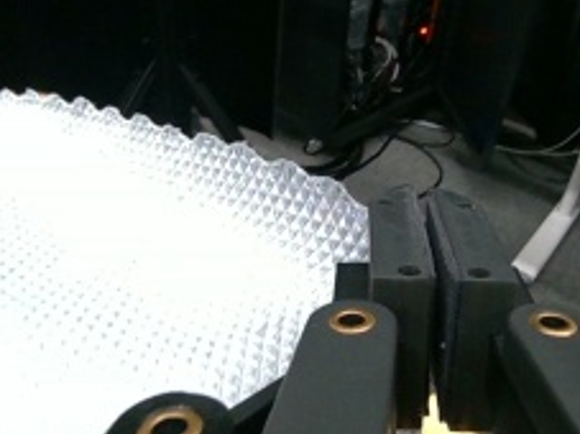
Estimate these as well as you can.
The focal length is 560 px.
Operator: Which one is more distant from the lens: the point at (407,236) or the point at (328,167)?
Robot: the point at (328,167)
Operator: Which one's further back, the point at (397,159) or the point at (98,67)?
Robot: the point at (397,159)
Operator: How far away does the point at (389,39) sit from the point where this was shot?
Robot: 1.77 m
